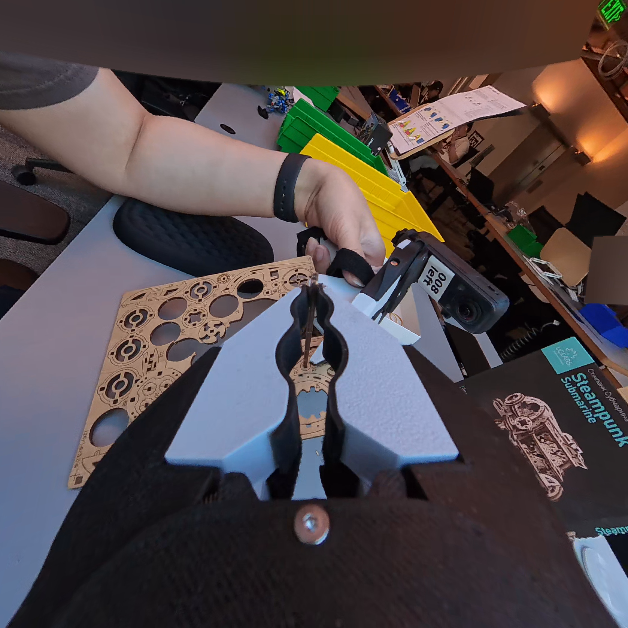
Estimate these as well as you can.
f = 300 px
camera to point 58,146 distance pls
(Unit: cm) 29.9 cm.
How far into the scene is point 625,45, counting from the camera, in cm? 402.7 cm.
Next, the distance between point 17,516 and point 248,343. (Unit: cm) 19.3 cm.
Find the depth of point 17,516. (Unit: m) 0.170 m.
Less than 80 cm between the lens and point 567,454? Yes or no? Yes.
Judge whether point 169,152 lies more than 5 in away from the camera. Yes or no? Yes.
